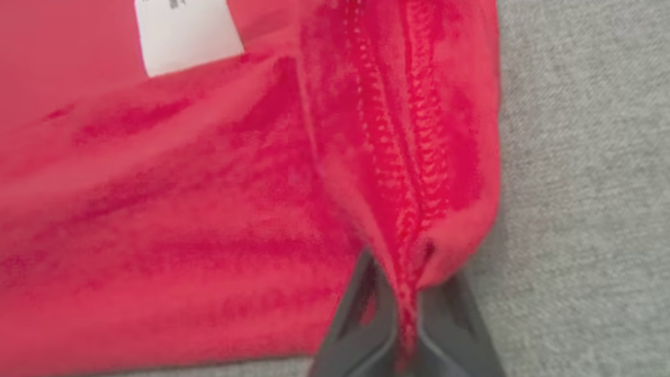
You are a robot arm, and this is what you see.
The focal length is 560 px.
Input: Can you tell if the surface at (x=231, y=340) is more than 6 cm away from the camera? Answer in JSON.
Output: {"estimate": true}
Input: Tell me if the surface at (x=74, y=153) is farther away than the surface at (x=454, y=306). Answer in JSON.
Output: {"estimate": true}
Input: Camera-to-surface at (x=269, y=104) range, in centimeters? Answer in JSON.
Output: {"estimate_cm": 12.7}
Input: Now determine: the surface at (x=65, y=174) or the surface at (x=354, y=227), which is farther from the camera? Answer in JSON.
Output: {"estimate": "surface at (x=65, y=174)"}
Input: Where along the depth axis is the surface at (x=293, y=125), counting from the camera, in centimeters? Answer in JSON.
Output: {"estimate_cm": 12.3}
